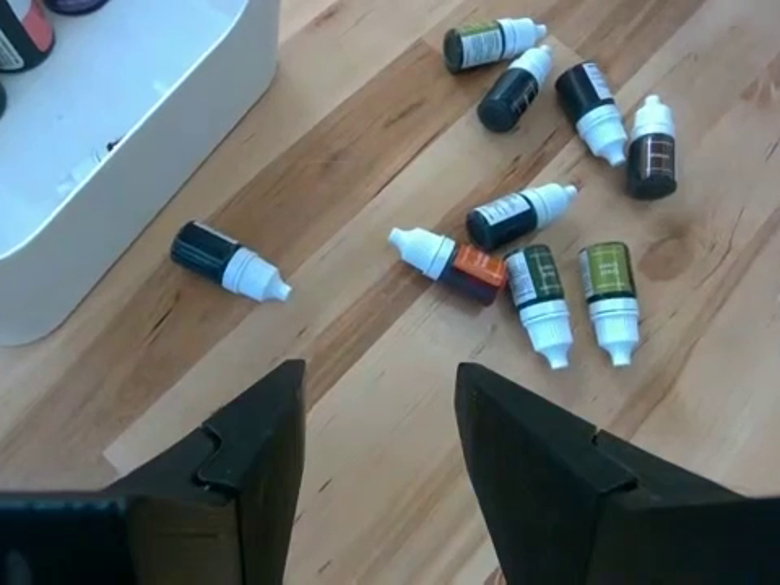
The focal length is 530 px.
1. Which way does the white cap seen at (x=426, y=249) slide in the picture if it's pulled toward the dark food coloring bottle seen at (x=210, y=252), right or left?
Left.
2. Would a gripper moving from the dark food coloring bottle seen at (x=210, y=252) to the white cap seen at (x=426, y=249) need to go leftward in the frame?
No.
